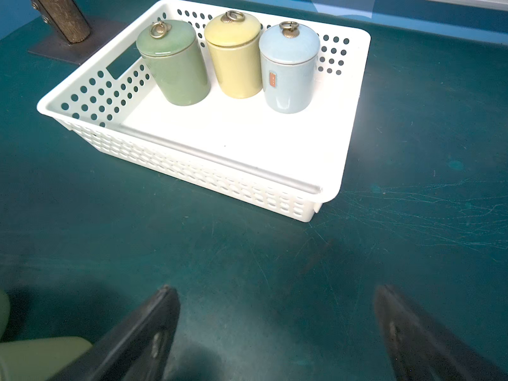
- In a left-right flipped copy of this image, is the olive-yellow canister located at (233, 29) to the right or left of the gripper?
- right
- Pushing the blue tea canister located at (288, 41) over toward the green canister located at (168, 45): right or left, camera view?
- left
